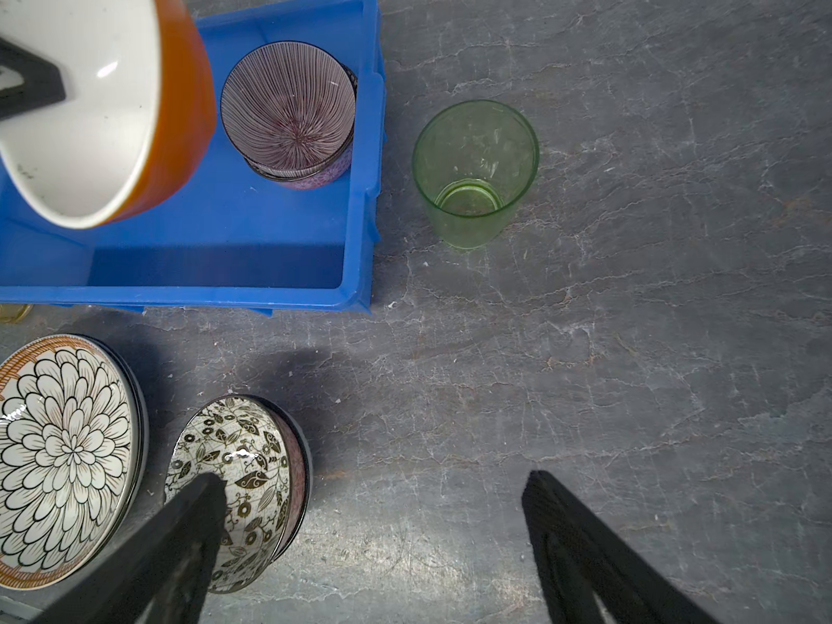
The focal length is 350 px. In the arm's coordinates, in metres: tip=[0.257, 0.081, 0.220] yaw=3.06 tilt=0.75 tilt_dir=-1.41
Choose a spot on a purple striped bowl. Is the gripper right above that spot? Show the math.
Purple striped bowl: at (288, 108)
Going straight down, the gripper lands at: (425, 428)
Gap right in the picture ~ -0.114 m
Gap up in the picture ~ 0.274 m
Picture right, in the arm's axes = (cos(yaw), sin(yaw)) = (cos(3.06), sin(3.06)) = (-0.997, 0.082)
Picture up, in the arm's axes = (-sin(yaw), cos(yaw)) = (-0.082, -0.997)
Move = gap right * picture right + gap up * picture up = -0.114 * (-0.997, 0.082) + 0.274 * (-0.082, -0.997) = (0.091, -0.283) m
Target = tip + move = (0.257, 0.081) + (0.091, -0.283) = (0.348, -0.202) m
Length of the move = sqrt(0.091**2 + (-0.283)**2) = 0.297 m
Lined up (within 0.02 m)? 0.297 >= 0.02, so no
